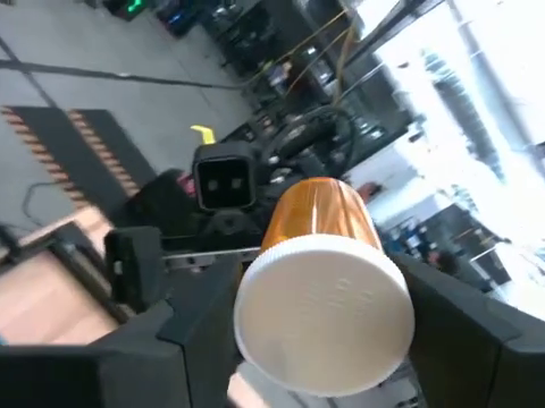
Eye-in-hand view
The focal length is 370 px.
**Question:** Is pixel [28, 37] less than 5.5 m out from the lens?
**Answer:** yep

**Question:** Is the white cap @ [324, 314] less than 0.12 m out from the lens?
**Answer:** yep

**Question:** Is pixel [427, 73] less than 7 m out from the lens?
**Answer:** yep

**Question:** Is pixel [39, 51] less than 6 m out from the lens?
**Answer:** yep

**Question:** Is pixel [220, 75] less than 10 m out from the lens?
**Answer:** yep

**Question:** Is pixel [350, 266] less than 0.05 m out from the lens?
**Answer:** nope

